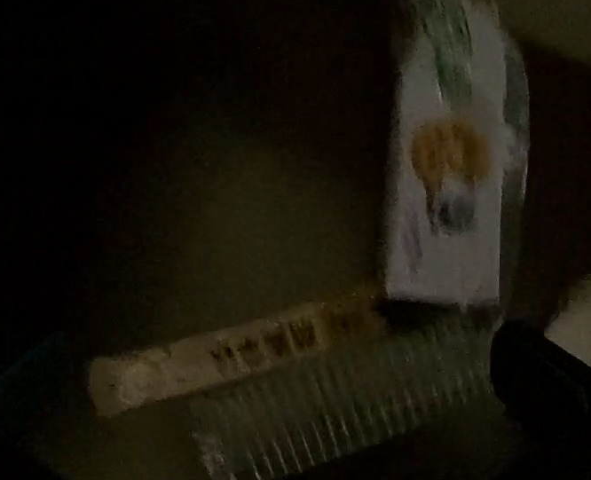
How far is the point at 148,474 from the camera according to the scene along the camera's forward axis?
293 millimetres

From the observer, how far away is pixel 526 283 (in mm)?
320

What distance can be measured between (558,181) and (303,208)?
0.138 metres

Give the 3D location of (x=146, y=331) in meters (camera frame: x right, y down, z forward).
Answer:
(-0.070, 0.044, 0.308)

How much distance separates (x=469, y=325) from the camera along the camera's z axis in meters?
0.310

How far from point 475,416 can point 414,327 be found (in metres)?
0.053

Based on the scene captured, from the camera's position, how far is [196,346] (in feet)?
1.002

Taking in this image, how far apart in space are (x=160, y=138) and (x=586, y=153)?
22.9cm

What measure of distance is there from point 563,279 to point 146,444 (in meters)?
0.221

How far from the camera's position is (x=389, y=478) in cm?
29.6

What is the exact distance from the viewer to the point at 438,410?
0.303 m

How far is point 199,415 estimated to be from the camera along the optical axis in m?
0.299

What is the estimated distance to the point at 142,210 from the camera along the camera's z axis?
0.320 m

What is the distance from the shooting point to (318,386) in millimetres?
304

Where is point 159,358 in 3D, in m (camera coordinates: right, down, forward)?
(-0.064, 0.056, 0.303)

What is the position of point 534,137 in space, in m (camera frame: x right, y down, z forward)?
(0.129, -0.053, 0.337)

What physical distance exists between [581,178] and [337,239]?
5.48 inches

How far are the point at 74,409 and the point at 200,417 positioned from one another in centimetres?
6.1
